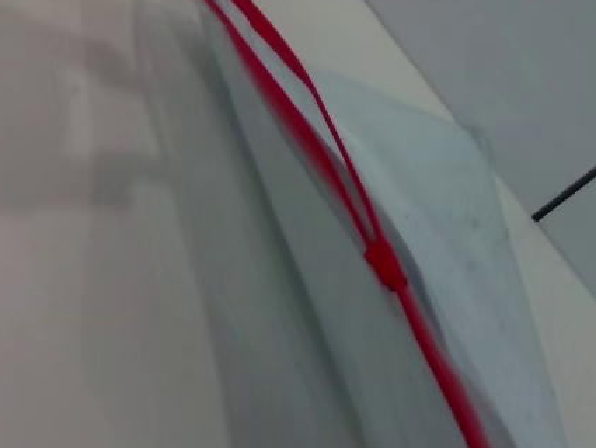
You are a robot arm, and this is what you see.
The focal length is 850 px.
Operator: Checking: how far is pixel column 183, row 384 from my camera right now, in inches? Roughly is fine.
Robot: 11 in or so.
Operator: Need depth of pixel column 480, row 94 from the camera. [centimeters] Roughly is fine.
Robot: It's about 44 cm away.
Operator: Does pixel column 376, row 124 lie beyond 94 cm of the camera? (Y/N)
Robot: N
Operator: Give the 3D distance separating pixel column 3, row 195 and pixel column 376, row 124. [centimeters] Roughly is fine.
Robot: approx 19 cm
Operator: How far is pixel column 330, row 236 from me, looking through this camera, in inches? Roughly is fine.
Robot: Roughly 13 in from the viewpoint.
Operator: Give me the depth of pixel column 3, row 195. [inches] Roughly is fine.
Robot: About 11 in.
